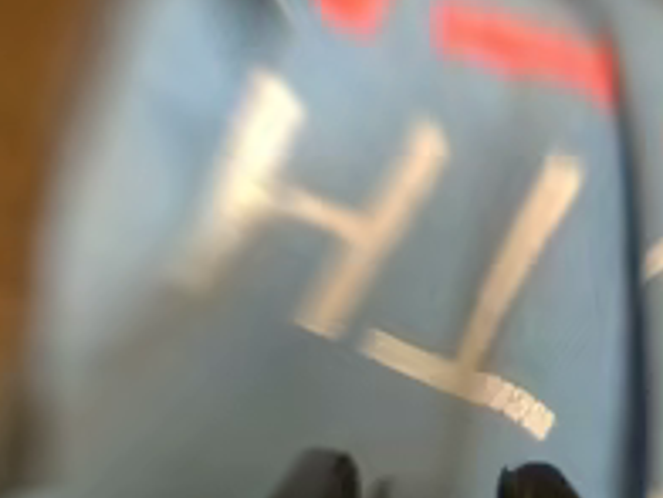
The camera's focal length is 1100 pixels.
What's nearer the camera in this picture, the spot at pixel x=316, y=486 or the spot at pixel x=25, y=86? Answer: spot at pixel x=316, y=486
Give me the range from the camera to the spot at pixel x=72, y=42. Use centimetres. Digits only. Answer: 38.0
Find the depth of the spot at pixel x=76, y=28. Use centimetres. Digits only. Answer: 38.2
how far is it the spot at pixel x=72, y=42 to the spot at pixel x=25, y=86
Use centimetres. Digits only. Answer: 2.2
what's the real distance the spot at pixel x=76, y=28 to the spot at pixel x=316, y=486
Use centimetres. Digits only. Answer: 32.0
